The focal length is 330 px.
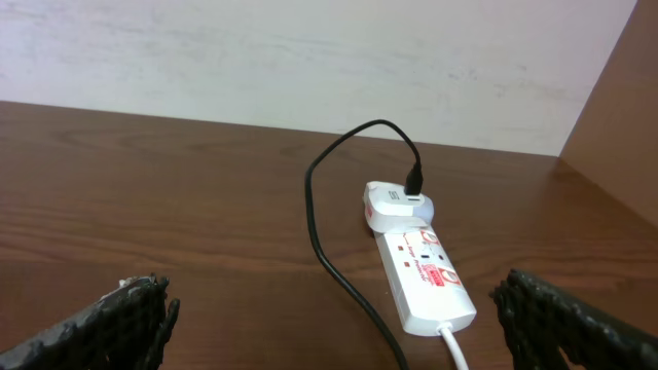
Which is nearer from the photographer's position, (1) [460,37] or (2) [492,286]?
(2) [492,286]

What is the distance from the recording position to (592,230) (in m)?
0.448

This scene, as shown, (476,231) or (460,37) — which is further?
(460,37)

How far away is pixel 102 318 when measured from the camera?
7.1 cm

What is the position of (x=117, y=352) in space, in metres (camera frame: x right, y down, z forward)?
(-0.046, 0.037, 0.073)

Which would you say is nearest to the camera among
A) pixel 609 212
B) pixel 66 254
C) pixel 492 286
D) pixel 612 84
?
pixel 66 254

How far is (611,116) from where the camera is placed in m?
0.565

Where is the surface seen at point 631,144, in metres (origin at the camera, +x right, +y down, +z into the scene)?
(0.489, -0.063, 0.528)

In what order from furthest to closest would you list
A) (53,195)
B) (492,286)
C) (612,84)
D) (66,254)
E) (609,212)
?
(612,84)
(609,212)
(53,195)
(492,286)
(66,254)

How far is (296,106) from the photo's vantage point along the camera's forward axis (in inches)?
23.32

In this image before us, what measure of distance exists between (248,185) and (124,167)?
0.533 ft

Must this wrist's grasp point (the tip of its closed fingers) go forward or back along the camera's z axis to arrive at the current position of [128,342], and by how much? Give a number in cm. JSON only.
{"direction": "back", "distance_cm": 1.8}

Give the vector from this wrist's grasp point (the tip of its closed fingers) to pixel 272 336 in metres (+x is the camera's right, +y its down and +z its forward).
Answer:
(-0.041, 0.083, 0.160)

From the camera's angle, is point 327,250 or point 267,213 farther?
point 267,213

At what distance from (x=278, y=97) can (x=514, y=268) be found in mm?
438

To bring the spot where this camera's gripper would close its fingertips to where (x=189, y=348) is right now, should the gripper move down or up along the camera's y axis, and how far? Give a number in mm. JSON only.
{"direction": "down", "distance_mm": 84}

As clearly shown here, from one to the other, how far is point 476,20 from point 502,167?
25.0cm

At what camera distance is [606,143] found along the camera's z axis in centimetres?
57.1

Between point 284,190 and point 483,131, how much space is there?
42.4 cm

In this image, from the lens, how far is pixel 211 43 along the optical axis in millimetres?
531

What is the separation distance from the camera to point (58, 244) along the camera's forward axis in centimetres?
30.7

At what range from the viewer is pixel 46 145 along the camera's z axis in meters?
0.453

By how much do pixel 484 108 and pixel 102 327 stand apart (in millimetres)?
662

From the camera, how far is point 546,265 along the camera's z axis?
0.373 metres

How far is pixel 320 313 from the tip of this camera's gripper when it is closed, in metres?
0.197

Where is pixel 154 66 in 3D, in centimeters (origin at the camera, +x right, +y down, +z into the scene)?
(-28.1, -19.2, 54.3)

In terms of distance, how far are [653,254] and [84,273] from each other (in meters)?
0.635
